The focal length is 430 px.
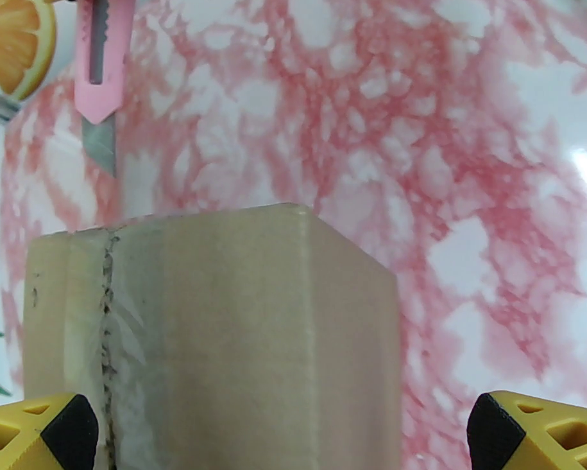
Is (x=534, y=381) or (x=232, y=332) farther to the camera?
(x=534, y=381)

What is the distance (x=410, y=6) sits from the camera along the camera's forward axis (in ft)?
0.995

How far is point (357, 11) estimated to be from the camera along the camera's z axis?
0.323 metres

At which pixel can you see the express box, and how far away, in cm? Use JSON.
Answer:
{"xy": [240, 342], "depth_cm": 12.5}

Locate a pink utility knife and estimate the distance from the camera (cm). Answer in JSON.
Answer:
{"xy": [99, 67], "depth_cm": 14.8}

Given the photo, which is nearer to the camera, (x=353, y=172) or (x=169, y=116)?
(x=353, y=172)

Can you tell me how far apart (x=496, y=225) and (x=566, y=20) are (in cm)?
17.7

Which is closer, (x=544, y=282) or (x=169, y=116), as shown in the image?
(x=544, y=282)

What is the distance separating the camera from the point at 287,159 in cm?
31.8

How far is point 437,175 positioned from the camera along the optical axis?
0.270 m

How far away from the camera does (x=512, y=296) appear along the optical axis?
23.5 cm

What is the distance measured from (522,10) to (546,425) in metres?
0.312

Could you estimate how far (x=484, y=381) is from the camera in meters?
0.231

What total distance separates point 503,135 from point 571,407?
0.221 metres

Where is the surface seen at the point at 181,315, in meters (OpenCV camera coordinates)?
(-0.035, 0.026, 0.132)

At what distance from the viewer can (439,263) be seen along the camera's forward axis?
25.8 cm

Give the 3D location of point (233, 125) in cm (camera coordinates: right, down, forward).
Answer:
(-4.9, -8.9, 34.6)

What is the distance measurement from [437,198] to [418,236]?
28 millimetres

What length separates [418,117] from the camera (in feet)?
0.927
